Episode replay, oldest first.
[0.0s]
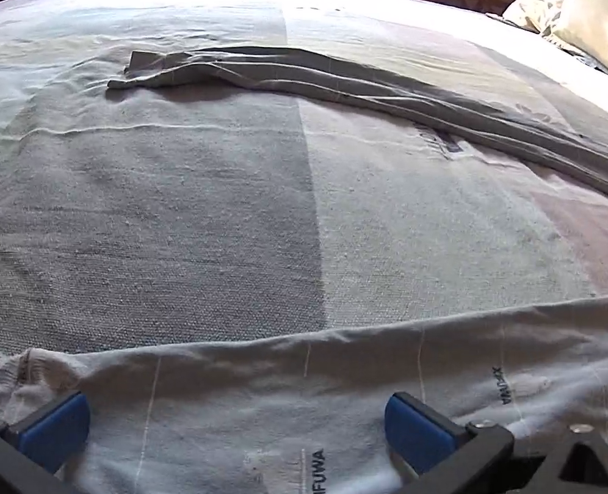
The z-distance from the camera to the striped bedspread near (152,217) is 23 cm.
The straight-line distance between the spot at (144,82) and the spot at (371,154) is 21 cm.
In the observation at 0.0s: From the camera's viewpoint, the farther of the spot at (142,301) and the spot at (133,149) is the spot at (133,149).
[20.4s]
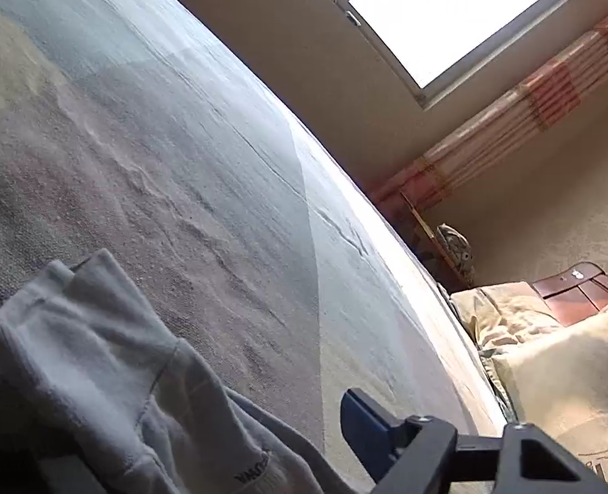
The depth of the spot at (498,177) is 236 cm.
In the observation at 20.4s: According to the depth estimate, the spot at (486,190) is 239 cm from the camera.
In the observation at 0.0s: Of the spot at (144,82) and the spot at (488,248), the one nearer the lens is the spot at (488,248).
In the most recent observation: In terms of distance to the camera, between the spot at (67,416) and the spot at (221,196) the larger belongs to the spot at (221,196).
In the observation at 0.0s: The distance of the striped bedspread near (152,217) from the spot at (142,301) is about 6 cm.
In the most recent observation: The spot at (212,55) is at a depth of 78 cm.
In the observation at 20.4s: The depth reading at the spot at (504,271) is 203 cm.
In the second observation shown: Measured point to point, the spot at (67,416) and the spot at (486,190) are 256 cm apart.
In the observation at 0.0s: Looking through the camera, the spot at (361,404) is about 16 cm away.
